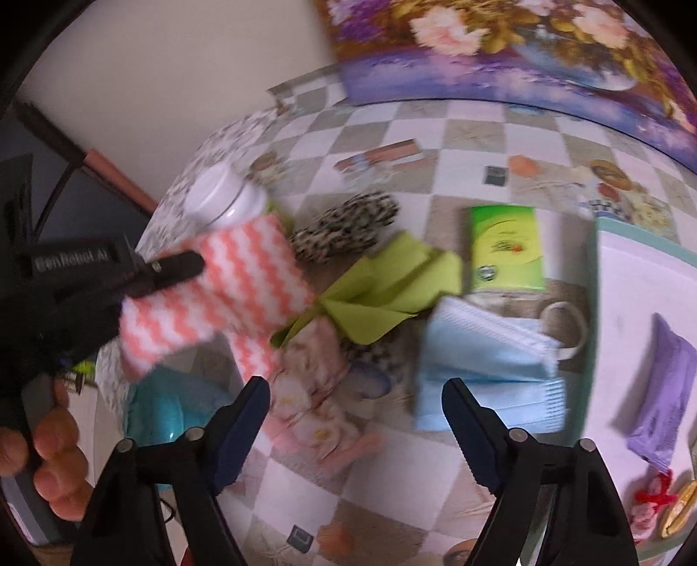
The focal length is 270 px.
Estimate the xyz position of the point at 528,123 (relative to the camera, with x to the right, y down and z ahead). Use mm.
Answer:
(193, -201, 195)

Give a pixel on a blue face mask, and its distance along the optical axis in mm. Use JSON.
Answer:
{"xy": [483, 352], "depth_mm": 134}

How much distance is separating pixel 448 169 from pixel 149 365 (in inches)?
10.92

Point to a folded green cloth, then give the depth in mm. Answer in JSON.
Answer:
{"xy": [392, 292], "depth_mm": 179}

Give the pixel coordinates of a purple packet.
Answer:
(661, 391)

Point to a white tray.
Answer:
[631,279]

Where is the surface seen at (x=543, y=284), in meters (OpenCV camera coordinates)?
(0.115, -0.013, 0.131)

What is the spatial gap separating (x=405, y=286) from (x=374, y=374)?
63 millimetres

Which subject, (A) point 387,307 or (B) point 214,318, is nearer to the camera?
(B) point 214,318

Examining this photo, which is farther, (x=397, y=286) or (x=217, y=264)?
(x=397, y=286)

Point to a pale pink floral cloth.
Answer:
[314, 383]

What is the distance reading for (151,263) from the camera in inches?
4.45

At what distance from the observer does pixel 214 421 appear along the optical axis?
7.4 cm

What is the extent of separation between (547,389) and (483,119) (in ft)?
0.913

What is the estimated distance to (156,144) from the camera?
2.129 feet

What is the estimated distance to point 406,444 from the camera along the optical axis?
153 millimetres

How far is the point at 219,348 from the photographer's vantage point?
241 mm

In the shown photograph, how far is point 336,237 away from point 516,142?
21.0cm

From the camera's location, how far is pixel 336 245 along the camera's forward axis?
19.3 centimetres

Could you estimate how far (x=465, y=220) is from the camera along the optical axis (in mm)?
190

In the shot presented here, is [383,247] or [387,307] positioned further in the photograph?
[383,247]

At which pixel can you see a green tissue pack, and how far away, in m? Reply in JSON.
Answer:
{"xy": [505, 248], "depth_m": 0.146}

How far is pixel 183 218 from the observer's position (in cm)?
38.5
